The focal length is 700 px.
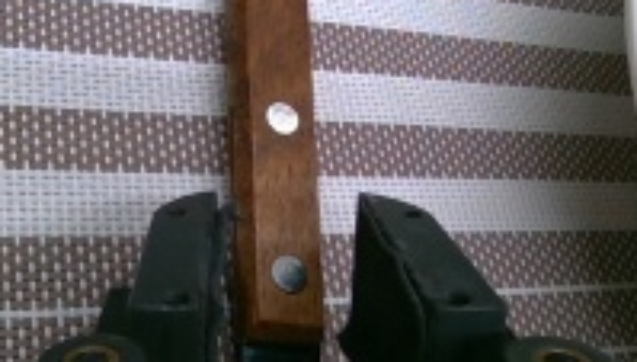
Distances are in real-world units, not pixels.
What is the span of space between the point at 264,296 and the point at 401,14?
8.4cm

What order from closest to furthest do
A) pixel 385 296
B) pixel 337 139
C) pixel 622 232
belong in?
pixel 385 296
pixel 337 139
pixel 622 232

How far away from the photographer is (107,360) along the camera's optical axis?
66mm

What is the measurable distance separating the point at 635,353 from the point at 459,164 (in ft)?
0.164

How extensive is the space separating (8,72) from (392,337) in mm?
76

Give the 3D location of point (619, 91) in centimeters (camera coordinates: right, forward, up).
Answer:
(6.9, 17.2, 2.0)

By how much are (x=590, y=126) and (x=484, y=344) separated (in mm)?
101

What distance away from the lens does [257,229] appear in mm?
94

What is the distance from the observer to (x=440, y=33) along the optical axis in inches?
6.14

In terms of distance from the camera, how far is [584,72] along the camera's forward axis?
17.0cm

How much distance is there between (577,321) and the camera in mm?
139

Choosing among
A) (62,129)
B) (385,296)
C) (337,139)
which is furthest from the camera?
(337,139)

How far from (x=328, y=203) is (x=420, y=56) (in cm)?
4.3

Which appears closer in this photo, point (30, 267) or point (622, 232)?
point (30, 267)

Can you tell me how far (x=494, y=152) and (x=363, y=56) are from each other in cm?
3.3

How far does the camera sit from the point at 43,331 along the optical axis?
0.097 metres

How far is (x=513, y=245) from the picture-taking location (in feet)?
0.460

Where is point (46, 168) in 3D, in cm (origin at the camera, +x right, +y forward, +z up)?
(-4.4, 10.7, 0.2)

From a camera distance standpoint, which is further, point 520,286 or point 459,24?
point 459,24

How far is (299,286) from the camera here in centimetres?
9.3

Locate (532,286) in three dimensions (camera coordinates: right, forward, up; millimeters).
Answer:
(40, 138, -20)

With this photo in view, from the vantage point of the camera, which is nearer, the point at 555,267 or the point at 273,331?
the point at 273,331

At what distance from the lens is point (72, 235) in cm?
10.4
